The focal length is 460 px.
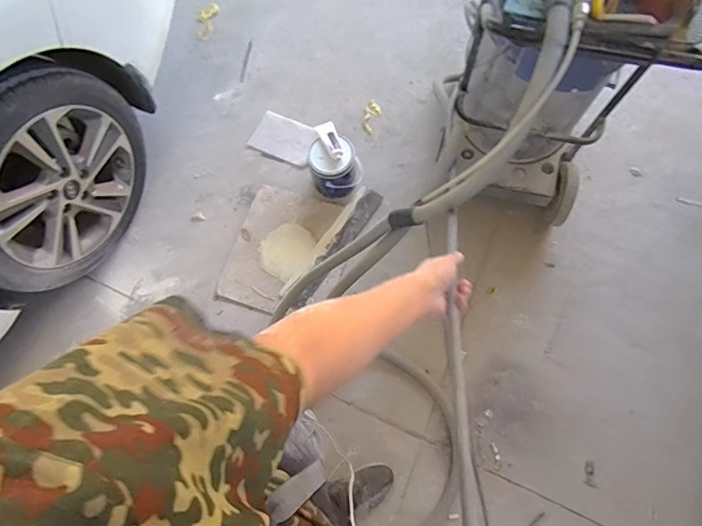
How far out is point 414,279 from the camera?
1.854 feet

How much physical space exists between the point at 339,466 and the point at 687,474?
930 millimetres

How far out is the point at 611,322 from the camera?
134.1 cm

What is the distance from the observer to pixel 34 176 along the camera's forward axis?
3.679ft

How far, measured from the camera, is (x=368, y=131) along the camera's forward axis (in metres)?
1.584

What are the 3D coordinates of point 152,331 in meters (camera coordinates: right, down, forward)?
(-0.121, 0.042, 0.284)

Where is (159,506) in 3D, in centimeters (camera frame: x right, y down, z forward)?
(-7.8, 9.9, 18.8)

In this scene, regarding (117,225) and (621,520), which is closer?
(621,520)

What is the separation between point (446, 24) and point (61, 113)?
128.4 centimetres

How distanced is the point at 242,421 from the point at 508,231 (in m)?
1.287

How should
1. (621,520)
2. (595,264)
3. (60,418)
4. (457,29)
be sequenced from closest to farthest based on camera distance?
(60,418), (621,520), (595,264), (457,29)

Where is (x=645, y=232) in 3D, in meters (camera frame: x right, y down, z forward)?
(0.905, -0.093, 1.425)

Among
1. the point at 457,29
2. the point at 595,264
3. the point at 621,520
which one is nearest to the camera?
the point at 621,520

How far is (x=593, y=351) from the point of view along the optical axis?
52.47 inches

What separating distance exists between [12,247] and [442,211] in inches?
41.18

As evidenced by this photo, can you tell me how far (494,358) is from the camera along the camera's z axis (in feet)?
4.475

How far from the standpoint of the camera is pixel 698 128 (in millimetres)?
1532

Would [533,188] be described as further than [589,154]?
No

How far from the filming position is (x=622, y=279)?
1368 millimetres

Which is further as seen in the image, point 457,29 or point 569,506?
point 457,29

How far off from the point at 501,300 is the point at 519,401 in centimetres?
29.5

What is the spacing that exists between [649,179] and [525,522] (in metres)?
1.108

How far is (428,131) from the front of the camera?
1544 mm
